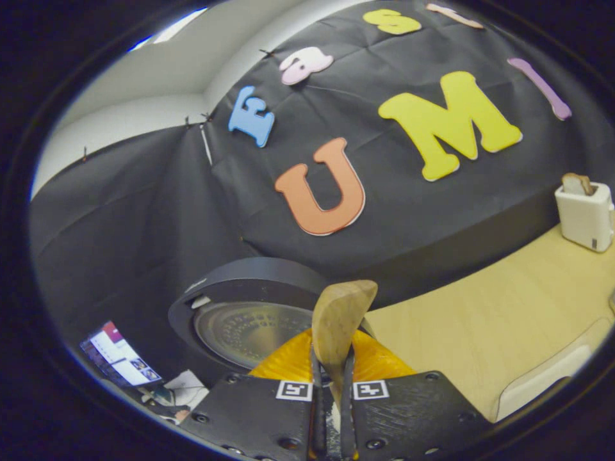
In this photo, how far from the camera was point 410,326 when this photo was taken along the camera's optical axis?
1.540ft

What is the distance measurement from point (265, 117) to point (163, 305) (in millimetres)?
1057

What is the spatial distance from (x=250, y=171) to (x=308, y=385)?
3.076 feet

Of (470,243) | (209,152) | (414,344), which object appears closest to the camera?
(414,344)

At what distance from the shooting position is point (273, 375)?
70 millimetres

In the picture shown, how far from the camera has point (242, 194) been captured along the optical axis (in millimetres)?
906

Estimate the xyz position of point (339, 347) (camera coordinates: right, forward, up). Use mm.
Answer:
(14, 85, -63)

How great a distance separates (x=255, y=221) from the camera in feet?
2.94

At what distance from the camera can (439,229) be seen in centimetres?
54.1

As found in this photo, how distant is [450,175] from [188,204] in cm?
103.9

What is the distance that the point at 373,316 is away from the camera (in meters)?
0.62

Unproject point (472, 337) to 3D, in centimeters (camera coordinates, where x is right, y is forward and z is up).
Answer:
(35.1, 28.9, -25.2)

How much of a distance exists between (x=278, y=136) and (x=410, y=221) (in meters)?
0.62

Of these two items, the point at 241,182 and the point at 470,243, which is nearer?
the point at 470,243

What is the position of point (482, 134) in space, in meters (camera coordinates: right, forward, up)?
(0.486, 0.386, 0.337)

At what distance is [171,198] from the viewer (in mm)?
850

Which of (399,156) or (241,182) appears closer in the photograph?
(399,156)

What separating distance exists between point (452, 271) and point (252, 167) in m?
0.91

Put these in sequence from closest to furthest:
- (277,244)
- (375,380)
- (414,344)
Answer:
(375,380) → (414,344) → (277,244)

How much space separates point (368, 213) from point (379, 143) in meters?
0.26

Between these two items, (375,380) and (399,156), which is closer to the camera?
(375,380)

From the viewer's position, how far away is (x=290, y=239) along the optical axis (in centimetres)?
83.4

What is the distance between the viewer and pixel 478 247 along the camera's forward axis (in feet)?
1.61
